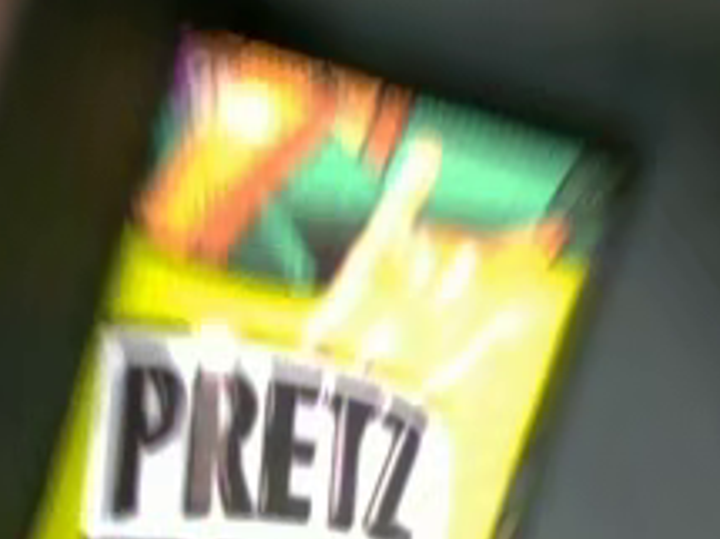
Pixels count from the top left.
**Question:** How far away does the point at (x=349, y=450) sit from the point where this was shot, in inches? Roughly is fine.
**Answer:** 7 inches, roughly.

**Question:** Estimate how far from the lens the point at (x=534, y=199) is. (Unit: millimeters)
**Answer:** It's about 180 millimeters away.

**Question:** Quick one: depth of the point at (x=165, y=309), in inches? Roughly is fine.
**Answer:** The depth is 8 inches.

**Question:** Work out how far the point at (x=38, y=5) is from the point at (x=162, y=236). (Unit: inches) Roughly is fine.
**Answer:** I get 2 inches.

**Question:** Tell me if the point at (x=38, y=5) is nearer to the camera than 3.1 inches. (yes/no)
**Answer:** no

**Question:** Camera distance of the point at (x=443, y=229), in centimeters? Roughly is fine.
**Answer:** The camera is 18 centimeters from the point at (x=443, y=229).

